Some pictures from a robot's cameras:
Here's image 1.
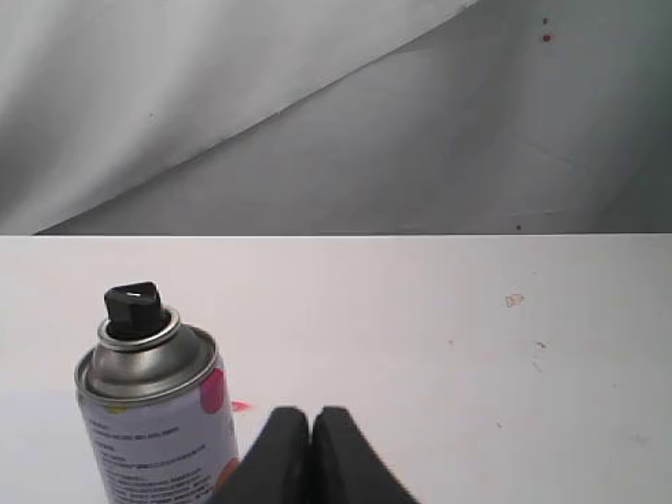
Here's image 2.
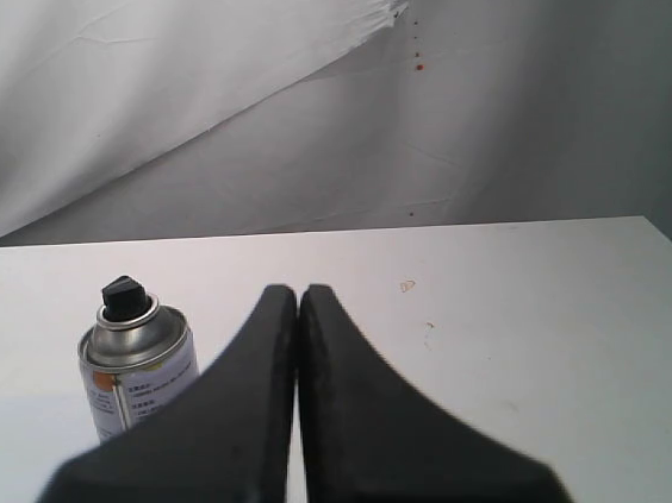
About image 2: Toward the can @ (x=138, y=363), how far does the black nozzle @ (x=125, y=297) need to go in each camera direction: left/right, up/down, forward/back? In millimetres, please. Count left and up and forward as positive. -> [-11, -30, -14]
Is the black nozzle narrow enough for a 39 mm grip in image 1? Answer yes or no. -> Yes.
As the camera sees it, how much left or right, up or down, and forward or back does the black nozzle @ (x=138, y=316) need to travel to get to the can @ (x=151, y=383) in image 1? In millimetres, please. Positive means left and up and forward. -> [-5, -26, -2]
